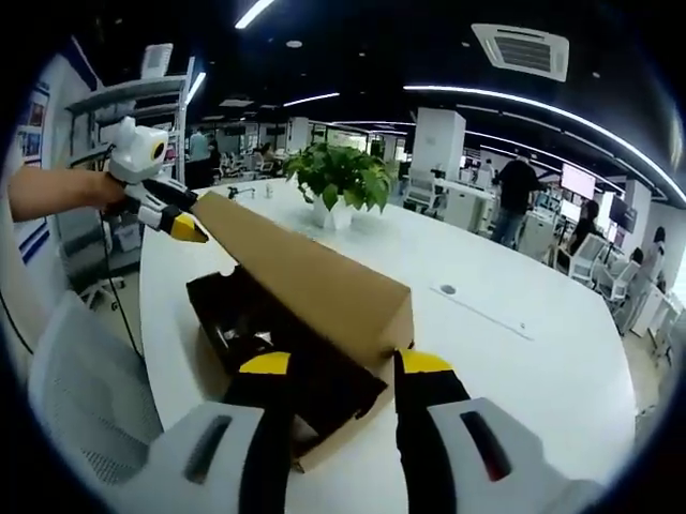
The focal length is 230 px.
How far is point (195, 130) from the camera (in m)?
4.826
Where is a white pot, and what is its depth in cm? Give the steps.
Location: (337, 218)
Edges: (313, 213), (353, 213)
Span in the image = 353 - 313 = 40 px
True span ≈ 14.2 cm
Depth = focal length * true span / span in the image = 230 * 14.2 / 40 = 81.7 cm
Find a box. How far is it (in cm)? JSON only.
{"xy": [358, 310], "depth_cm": 11.7}
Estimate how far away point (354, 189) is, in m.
0.678
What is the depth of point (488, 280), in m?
0.555
